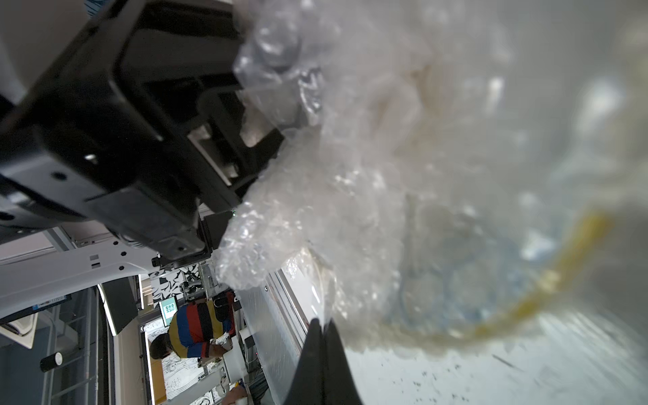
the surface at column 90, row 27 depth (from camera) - 7.4 centimeters
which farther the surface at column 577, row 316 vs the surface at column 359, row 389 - the surface at column 359, row 389
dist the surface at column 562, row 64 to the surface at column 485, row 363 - 11.8 centimeters
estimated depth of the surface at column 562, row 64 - 6.3 centimeters
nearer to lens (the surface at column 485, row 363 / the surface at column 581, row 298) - the surface at column 581, row 298
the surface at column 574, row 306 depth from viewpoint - 7.7 centimeters
